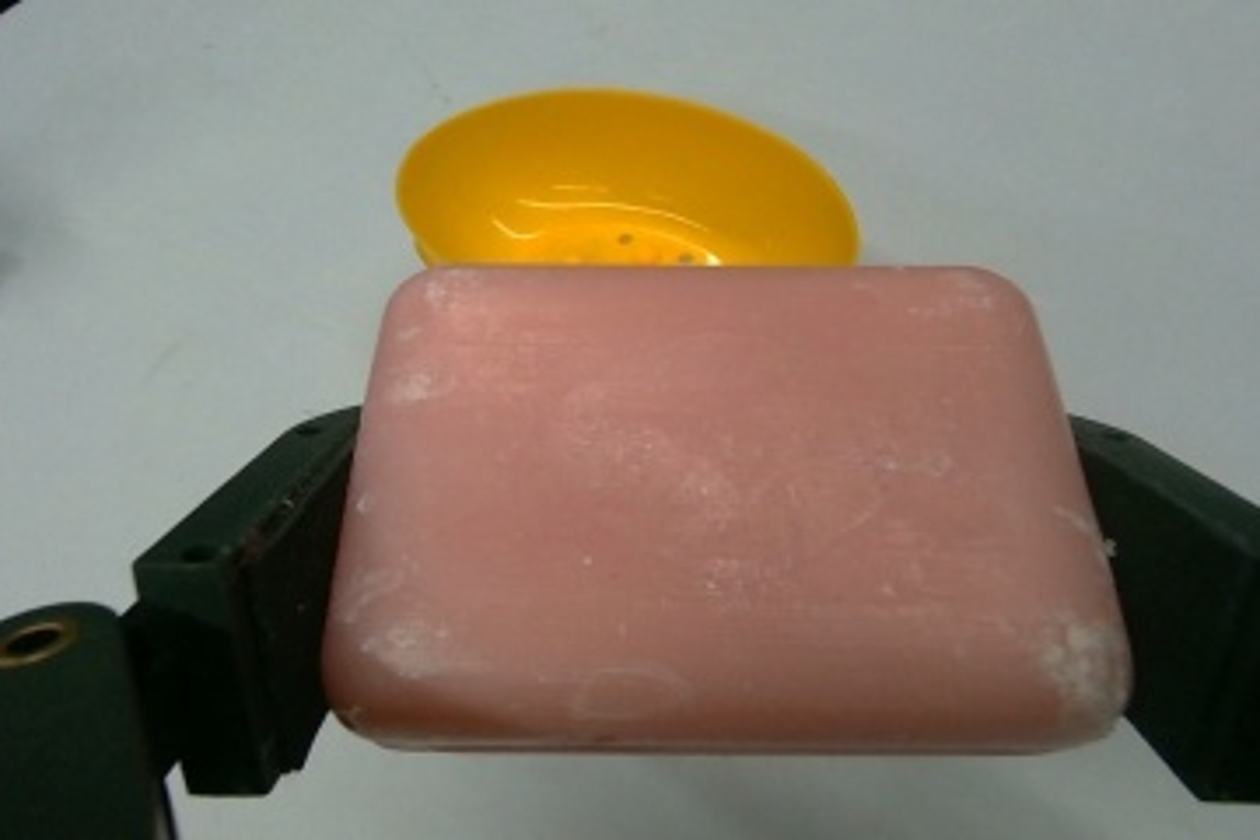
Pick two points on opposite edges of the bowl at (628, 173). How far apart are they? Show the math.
Actual size ≈ 11.6 cm
Edge pixels: (397, 176), (831, 176)
Apparent size = 831 − 397 = 434 px
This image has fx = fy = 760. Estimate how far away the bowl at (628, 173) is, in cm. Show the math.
Depth = focal length × actual size ÷ apparent size = 760 × 11.6 ÷ 434 = 20.3 cm
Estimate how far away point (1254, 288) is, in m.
0.21
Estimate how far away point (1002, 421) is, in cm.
7.2
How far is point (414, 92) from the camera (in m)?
0.33
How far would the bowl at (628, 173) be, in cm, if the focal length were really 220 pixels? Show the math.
Depth = focal length × actual size ÷ apparent size = 220 × 11.6 ÷ 434 = 5.9 cm
